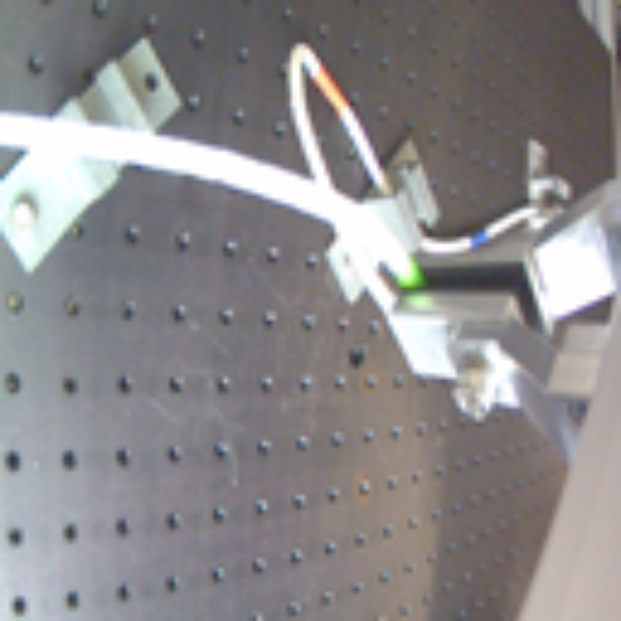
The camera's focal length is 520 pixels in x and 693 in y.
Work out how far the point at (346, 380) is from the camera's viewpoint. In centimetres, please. 29.4 centimetres
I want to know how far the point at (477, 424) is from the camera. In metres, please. 0.378 metres
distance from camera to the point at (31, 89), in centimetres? 18.6 centimetres
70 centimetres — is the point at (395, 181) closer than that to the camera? Yes
